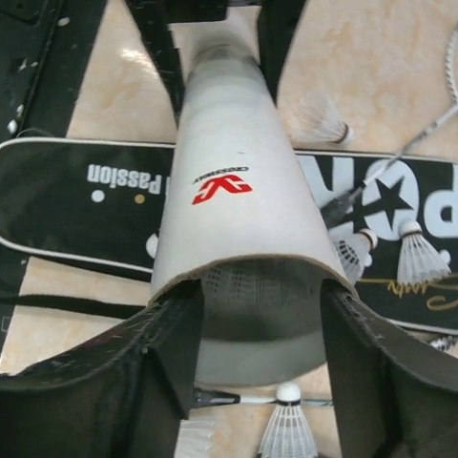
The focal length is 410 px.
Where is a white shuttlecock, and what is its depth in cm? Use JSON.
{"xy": [424, 267], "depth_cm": 49.3}
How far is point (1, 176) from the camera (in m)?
0.35
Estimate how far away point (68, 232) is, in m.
0.38
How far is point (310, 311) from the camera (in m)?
0.17
